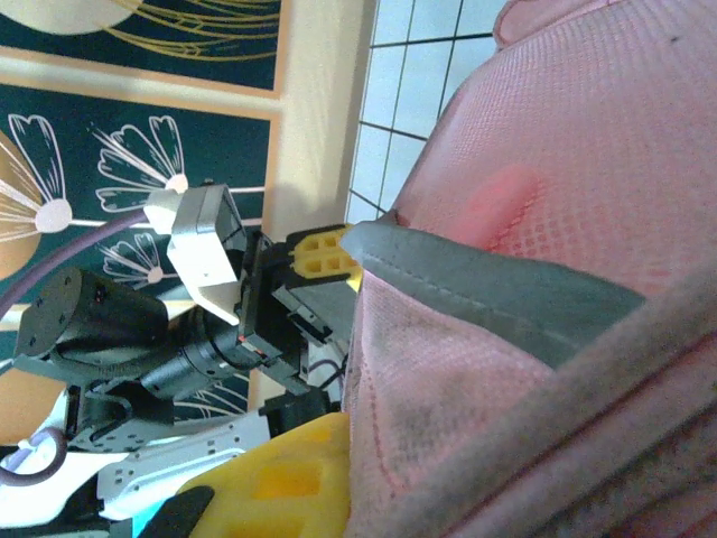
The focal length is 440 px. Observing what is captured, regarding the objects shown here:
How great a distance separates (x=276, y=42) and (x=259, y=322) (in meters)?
0.541

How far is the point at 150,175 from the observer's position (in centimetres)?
64.6

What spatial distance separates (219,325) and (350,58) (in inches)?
21.53

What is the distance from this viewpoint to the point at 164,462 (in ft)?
1.568

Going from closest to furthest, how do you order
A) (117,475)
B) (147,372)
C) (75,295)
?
(75,295) → (147,372) → (117,475)

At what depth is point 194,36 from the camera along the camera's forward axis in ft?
1.971

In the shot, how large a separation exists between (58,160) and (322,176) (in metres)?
0.376

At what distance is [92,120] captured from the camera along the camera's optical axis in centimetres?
59.3

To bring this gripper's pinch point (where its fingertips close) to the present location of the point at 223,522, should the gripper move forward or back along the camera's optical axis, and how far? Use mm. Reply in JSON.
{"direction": "back", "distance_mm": 38}

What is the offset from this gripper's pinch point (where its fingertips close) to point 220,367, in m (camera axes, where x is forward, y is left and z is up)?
(0.192, 0.091, -0.026)

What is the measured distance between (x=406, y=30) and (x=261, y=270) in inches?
15.69

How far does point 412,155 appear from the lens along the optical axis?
1.670ft

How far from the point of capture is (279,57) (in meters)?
0.649

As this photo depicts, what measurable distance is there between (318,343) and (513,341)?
223mm

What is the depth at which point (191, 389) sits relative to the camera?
298mm

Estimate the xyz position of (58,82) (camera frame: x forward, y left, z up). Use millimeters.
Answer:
(564, 386, 246)

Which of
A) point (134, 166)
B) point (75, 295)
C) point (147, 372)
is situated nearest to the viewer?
point (75, 295)

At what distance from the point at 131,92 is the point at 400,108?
369 millimetres

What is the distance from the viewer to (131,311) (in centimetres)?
26.1

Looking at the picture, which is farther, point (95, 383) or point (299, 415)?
point (299, 415)

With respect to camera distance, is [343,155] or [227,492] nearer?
[227,492]

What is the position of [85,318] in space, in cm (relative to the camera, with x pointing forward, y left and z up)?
(23.8, 14.8, -2.4)

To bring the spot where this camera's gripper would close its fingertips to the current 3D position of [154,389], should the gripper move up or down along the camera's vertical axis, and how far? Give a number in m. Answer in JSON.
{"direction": "down", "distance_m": 0.043}

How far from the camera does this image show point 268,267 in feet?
0.878

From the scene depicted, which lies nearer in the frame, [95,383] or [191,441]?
[95,383]

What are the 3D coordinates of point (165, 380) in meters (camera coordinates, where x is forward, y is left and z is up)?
(0.289, 0.127, -0.070)

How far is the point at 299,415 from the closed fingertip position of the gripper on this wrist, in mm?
435
